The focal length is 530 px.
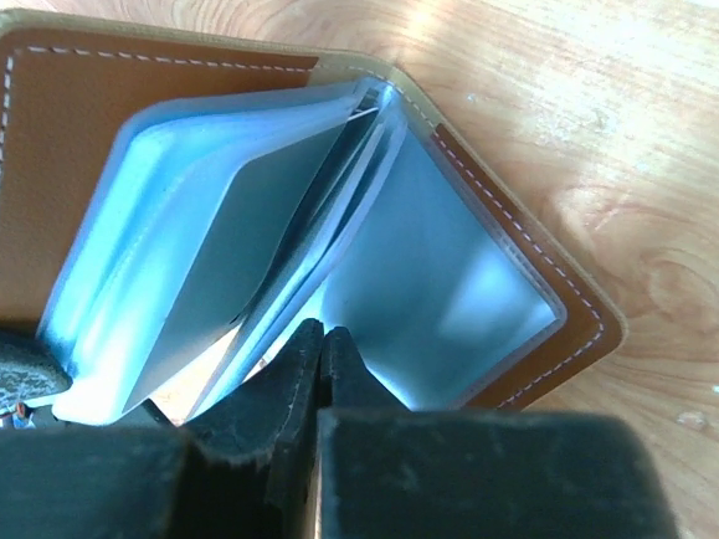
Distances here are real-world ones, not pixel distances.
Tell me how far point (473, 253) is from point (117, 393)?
8.3 cm

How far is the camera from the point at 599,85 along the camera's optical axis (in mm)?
99

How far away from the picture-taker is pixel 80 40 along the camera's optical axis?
68mm

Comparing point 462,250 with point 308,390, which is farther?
point 462,250

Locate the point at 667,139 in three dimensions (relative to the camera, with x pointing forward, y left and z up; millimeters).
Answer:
(94, -54, 23)

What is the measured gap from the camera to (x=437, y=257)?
123 mm

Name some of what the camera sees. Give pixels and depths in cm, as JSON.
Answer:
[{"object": "fanned grey-blue pockets", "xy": [446, 282], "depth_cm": 12.3}, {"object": "silver-grey card", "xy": [221, 258], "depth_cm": 10.5}]

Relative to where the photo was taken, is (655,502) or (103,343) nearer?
(655,502)

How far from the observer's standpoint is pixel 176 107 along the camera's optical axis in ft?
0.269

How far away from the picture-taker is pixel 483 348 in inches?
4.73

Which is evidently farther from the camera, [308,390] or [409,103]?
[409,103]

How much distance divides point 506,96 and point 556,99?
10mm

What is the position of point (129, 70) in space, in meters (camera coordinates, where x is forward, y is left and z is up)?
(0.075, 0.033, 0.028)

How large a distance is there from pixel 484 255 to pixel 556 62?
0.041 metres

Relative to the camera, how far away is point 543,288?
0.363 feet

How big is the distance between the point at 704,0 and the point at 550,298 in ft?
0.188

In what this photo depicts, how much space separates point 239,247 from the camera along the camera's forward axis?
10.7 centimetres

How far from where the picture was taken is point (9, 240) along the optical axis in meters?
0.084
